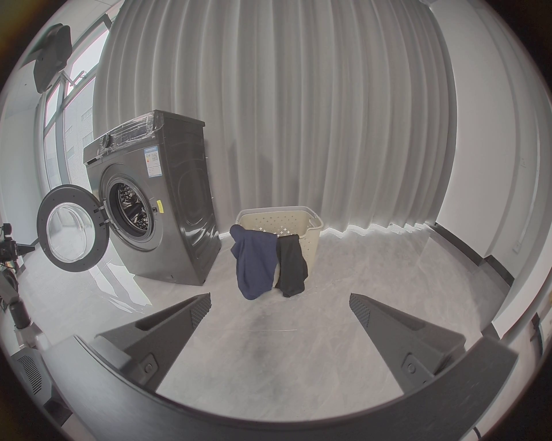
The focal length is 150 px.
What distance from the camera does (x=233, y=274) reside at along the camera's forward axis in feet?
2.756

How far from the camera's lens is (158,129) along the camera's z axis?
383mm

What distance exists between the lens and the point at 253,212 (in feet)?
2.605

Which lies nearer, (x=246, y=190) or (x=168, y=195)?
(x=168, y=195)

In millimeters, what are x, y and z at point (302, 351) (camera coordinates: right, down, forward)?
(104, 508, 457)

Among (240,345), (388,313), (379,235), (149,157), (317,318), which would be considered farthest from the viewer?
(379,235)

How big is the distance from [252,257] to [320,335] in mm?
438

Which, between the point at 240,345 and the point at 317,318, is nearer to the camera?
the point at 240,345

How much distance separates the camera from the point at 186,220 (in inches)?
24.17

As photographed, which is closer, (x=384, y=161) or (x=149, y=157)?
(x=149, y=157)

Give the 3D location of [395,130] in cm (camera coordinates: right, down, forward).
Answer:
(94.3, -70.7, 86.7)

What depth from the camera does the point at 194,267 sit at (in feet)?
2.181

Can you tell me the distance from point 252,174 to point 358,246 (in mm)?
964

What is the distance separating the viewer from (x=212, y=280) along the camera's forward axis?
784 mm

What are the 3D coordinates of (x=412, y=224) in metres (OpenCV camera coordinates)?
(1.442, 0.043, 1.231)

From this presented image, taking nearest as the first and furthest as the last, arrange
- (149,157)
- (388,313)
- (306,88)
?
(388,313)
(149,157)
(306,88)

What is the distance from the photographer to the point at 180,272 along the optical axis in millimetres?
674

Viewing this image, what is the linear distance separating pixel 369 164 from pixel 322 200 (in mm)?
483

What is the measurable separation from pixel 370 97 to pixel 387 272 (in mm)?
1221

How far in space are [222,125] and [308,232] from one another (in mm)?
901

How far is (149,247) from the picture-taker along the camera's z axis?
2.001 feet

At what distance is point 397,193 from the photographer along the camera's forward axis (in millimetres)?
1054

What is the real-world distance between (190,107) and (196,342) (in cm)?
132.2
